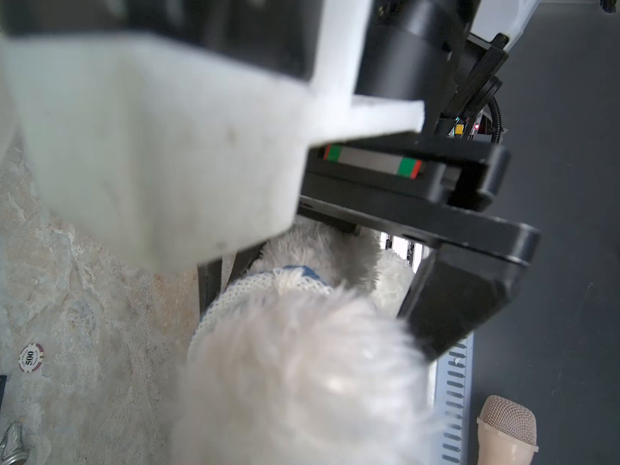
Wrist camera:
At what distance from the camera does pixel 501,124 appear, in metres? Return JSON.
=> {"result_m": 0.451}
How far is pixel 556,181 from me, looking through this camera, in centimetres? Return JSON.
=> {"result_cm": 42.3}
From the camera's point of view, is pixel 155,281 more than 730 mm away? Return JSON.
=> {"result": false}
